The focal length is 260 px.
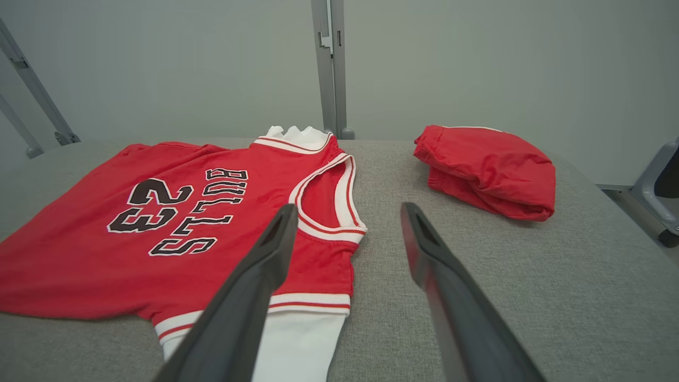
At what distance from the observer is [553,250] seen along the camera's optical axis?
0.25 metres

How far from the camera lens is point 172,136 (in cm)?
85.9

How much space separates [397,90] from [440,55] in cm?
12.7

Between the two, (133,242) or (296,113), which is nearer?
(133,242)

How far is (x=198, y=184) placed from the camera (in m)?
0.35

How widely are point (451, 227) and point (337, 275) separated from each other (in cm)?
13.3

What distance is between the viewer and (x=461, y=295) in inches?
2.58

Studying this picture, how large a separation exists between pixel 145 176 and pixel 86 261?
0.14m

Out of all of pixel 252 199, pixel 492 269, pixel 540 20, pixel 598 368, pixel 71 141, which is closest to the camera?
pixel 598 368

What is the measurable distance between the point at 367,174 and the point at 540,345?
0.25 meters

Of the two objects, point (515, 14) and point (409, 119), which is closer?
point (515, 14)

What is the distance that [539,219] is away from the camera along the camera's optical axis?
263mm

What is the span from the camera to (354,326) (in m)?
0.21

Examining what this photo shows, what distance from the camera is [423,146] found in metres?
0.30

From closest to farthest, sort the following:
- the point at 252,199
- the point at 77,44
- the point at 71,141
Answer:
the point at 252,199 < the point at 77,44 < the point at 71,141

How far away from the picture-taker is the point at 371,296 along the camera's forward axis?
22.3cm

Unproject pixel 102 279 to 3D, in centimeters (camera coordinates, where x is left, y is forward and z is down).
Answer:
(22.7, 24.3, 8.6)

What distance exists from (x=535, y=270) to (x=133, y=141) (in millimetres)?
683

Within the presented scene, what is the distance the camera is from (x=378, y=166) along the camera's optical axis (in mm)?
375

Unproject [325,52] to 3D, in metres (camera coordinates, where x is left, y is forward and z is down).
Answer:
(0.033, 0.658, -0.347)

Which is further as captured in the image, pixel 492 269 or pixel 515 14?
pixel 515 14

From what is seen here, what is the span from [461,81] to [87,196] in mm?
782

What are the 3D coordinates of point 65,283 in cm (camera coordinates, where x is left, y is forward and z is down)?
(26.2, 23.8, 9.0)
